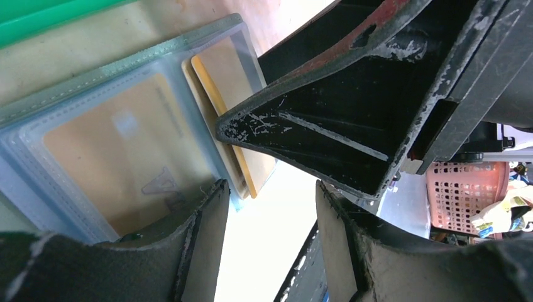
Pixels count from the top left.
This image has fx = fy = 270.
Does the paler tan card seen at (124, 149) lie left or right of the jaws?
Left.
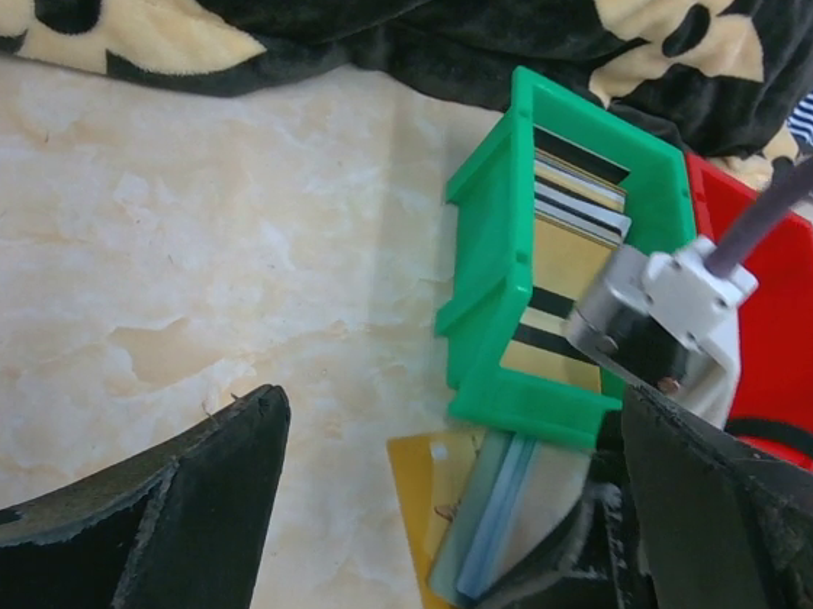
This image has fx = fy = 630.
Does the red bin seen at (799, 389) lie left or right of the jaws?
Right.
